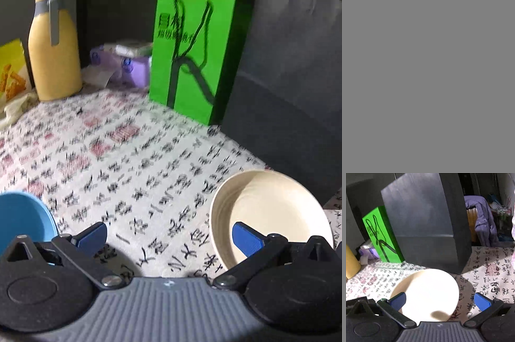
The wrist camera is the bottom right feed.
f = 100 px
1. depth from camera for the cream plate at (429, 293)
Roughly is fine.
28 centimeters
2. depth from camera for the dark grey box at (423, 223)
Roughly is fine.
27 centimeters
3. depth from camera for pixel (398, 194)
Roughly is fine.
27 centimeters
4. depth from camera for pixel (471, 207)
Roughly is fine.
79 centimeters
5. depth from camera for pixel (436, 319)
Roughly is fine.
21 centimeters
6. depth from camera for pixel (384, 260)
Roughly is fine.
53 centimeters
